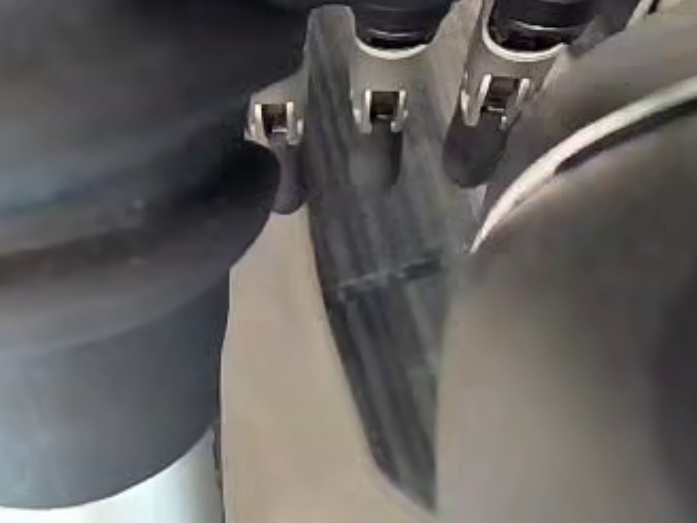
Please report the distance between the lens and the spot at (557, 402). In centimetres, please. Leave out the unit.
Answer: 7.1
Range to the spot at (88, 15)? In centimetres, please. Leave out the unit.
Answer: 4.6
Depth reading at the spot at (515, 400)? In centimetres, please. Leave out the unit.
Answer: 8.3
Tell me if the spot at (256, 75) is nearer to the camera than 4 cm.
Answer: no
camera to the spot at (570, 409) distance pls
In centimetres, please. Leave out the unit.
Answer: 6.7
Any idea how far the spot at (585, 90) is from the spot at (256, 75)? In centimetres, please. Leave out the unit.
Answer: 6.8
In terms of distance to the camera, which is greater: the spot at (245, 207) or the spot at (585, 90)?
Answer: spot at (585, 90)
